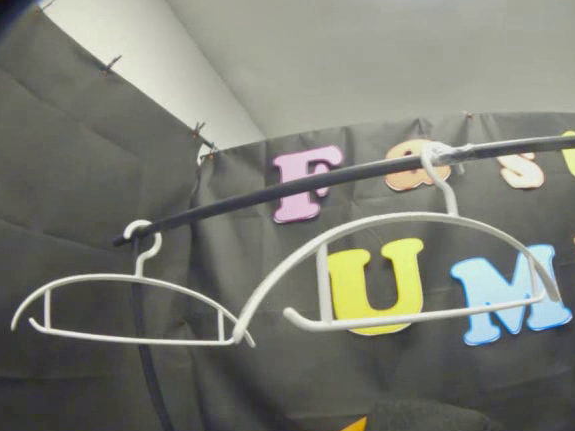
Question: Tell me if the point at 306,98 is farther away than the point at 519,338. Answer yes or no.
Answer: yes

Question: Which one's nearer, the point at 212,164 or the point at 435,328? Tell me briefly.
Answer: That would be the point at 435,328.

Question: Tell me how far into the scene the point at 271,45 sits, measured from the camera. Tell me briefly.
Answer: About 2.09 m from the camera.

